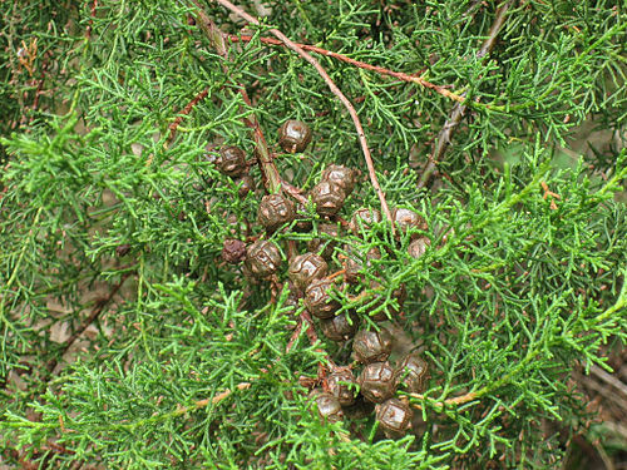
Input: how wide the brown seed cone at pixel (378,382) is? Give it in centimetres. A rough figure will do.
Output: 2 cm
Input: If you measured straight from the twig at pixel (359,64) to the brown seed cone at pixel (378,382) with a ruler, what would you get? Give it in centimetres. A rough figure will do.
Output: 18 cm
Input: Sanity check: how long is the twig at pixel (359,64) really? Give it in centimetres. A rough figure will do.
Output: 13 cm
Input: Compute the depth of the twig at pixel (359,64) in camera coordinates. Give it in centimetres. A rough figure will do.
Output: 53 cm
